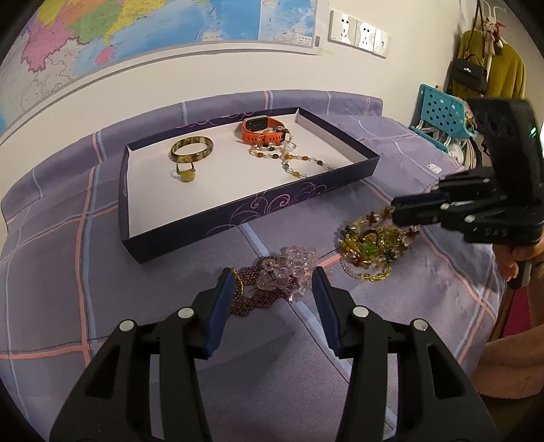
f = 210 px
Which is farther from the spot the photo was taken from, point column 239, row 302 or point column 261, row 166?
A) point column 261, row 166
B) point column 239, row 302
Answer: A
Work out how far point column 322, row 236 is from the camera's viewpoint.
A) 344 millimeters
B) 641 millimeters
C) 185 millimeters
Answer: C
What is the distance between point column 322, row 236 and point column 239, row 302, measured point to point?
A) 175 millimeters
B) 94 millimeters
C) 327 millimeters
Answer: B
Could you estimate how far point column 262, row 134 is from the camera?
A) 270 millimeters
B) 848 millimeters
C) 1502 millimeters
D) 479 millimeters
Answer: A
